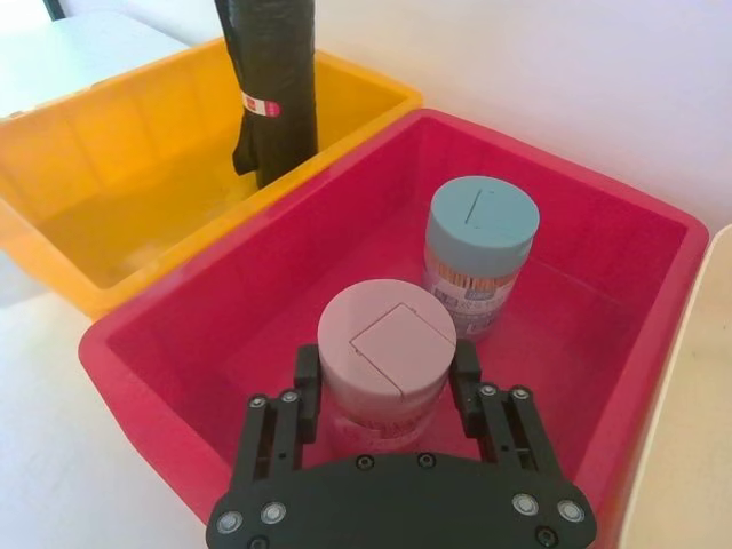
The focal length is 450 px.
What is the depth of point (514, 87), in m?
0.29
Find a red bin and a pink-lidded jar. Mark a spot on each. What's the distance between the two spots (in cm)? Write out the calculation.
Red bin: pixel (138, 344), depth ≈ 18.5 cm
Pink-lidded jar: pixel (386, 344), depth ≈ 15.6 cm
Offset in the image plane ≈ 10.1 cm
Depth offset = 18.5 - 15.6 = 2.9 cm
Straight-line distance = √(offset in the image plane² + depth offset²) = √(10.1² + 2.9²) = 10.5 cm
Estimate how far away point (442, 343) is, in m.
0.16
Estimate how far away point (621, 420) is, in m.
0.15
